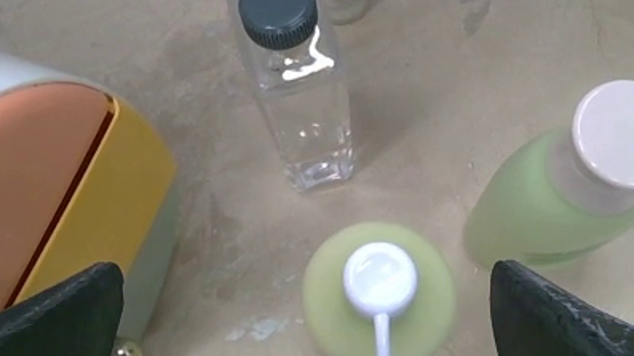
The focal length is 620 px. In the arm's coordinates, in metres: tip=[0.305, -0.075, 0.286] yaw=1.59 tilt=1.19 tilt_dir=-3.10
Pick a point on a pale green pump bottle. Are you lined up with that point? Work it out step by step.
Pale green pump bottle: pixel (379, 297)
Spot straight below the gripper: (338, 339)
Gap right in the image ≈ 0.018 m
Gap up in the image ≈ 0.012 m
Image right, in the arm's axes = (cos(yaw), sin(yaw)) = (cos(1.59), sin(1.59)) = (-0.019, 1.000)
Image up, in the arm's axes = (-sin(yaw), cos(yaw)) = (-1.000, -0.019)
Move = gap right × image right + gap up × image up = 0.018 × (-0.019, 1.000) + 0.012 × (-1.000, -0.019) = (-0.012, 0.018) m
Target = tip + move = (0.305, -0.075) + (-0.012, 0.018) = (0.293, -0.057) m
Length of the move = √((-0.012)² + 0.018²) = 0.022 m
Lined up (within 0.02 m)? 0.022 ≥ 0.02, so no
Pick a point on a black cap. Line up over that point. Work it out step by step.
Black cap: pixel (278, 8)
Spot straight below the gripper: (338, 339)
Gap right in the image ≈ -0.023 m
Gap up in the image ≈ 0.138 m
Image right, in the arm's axes = (cos(yaw), sin(yaw)) = (cos(1.59), sin(1.59)) = (-0.019, 1.000)
Image up, in the arm's axes = (-sin(yaw), cos(yaw)) = (-1.000, -0.019)
Move = gap right × image right + gap up × image up = -0.023 × (-0.019, 1.000) + 0.138 × (-1.000, -0.019) = (-0.138, -0.026) m
Target = tip + move = (0.305, -0.075) + (-0.138, -0.026) = (0.167, -0.101) m
Length of the move = √((-0.138)² + (-0.026)²) = 0.140 m
Already lined up (within 0.02 m)? 0.140 ≥ 0.02, so no
